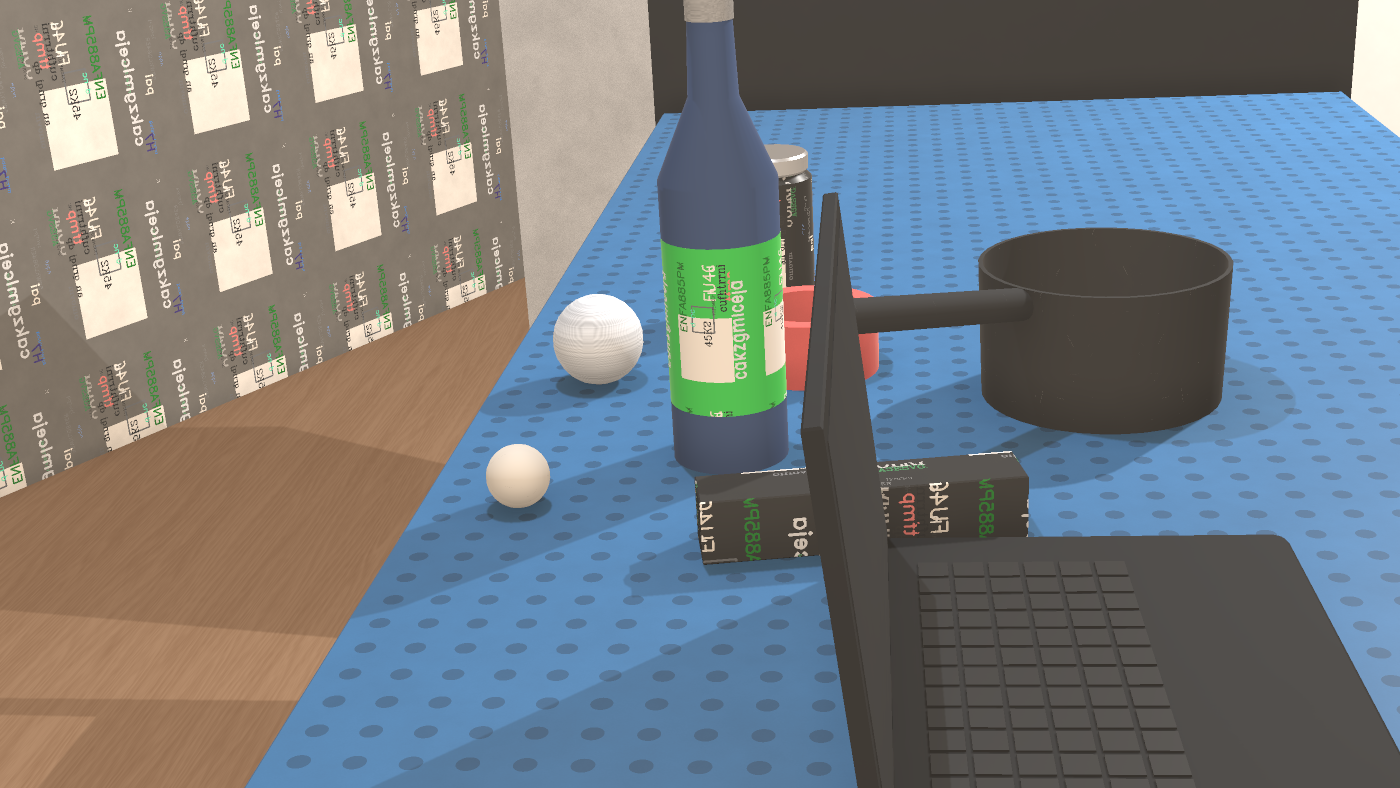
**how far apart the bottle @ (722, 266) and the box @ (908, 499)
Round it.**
Around 7 in.

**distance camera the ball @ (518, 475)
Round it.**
Maybe 41 in.

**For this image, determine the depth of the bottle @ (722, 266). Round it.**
It's 41 in away.

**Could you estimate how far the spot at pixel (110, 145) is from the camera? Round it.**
142 in or so.

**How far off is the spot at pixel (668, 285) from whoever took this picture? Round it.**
Roughly 42 in.

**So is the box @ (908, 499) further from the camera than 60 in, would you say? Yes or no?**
no

